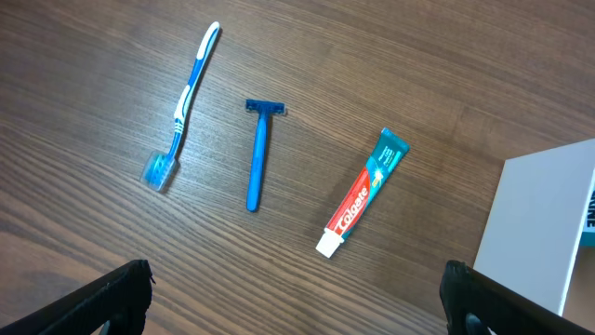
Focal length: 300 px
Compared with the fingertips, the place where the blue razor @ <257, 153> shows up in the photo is higher.
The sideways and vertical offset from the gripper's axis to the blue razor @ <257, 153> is 0.039 m to the left and 0.046 m down.
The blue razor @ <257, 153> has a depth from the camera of 0.298 m.
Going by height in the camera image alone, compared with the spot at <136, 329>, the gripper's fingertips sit higher.
